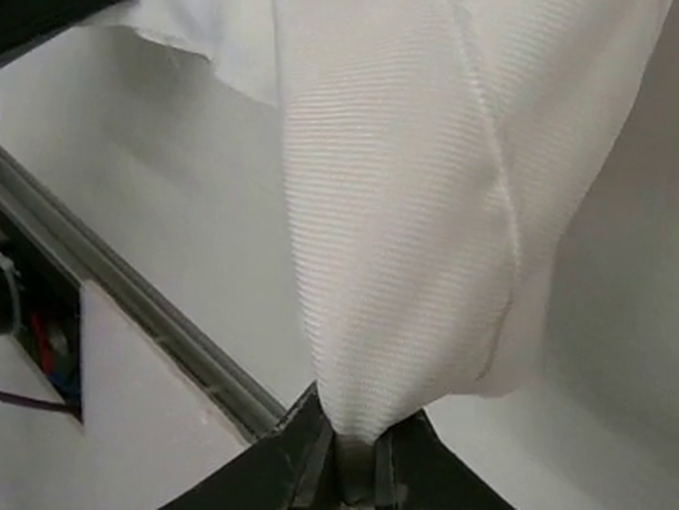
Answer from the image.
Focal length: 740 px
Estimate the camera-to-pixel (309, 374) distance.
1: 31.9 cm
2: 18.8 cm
1
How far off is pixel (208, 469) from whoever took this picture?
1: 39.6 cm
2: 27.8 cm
1
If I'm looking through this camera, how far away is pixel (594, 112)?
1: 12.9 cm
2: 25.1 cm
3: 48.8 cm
1
